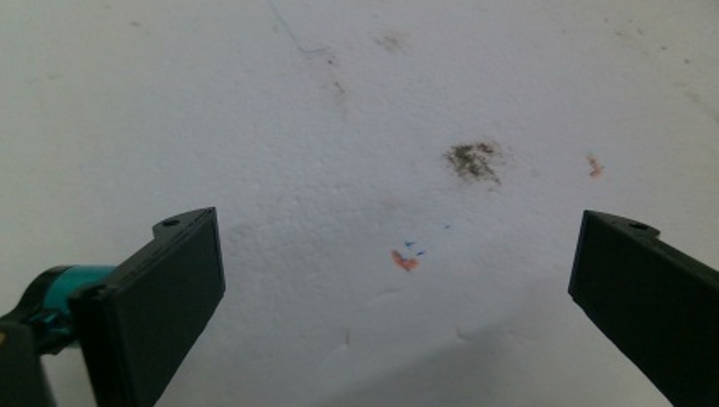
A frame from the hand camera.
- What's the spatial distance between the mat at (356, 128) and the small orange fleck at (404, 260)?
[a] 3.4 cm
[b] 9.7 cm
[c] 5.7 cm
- [c] 5.7 cm
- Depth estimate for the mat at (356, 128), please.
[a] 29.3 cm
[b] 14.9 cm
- [b] 14.9 cm
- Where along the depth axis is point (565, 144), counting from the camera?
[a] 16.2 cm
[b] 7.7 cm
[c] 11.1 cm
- [a] 16.2 cm
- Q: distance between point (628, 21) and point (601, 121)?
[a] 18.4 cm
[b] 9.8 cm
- [b] 9.8 cm
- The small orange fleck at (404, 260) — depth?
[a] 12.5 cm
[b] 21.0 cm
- [a] 12.5 cm
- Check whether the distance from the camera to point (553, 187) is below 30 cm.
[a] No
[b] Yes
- [b] Yes
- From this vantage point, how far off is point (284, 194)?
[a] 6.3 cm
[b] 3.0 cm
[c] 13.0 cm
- [c] 13.0 cm
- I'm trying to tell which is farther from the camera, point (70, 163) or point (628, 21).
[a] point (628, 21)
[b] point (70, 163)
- [a] point (628, 21)
